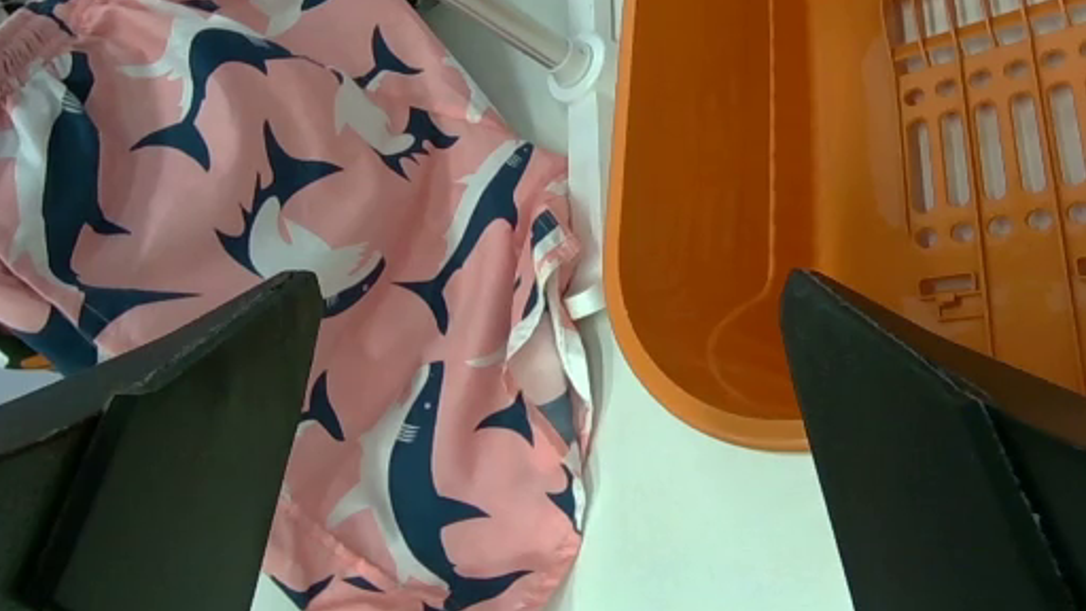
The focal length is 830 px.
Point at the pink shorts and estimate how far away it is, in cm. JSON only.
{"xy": [251, 196], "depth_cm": 47.3}
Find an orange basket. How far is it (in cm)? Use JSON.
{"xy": [720, 90], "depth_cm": 38.8}
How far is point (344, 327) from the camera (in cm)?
52.1
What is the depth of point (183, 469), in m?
0.097
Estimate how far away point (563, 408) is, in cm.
49.8
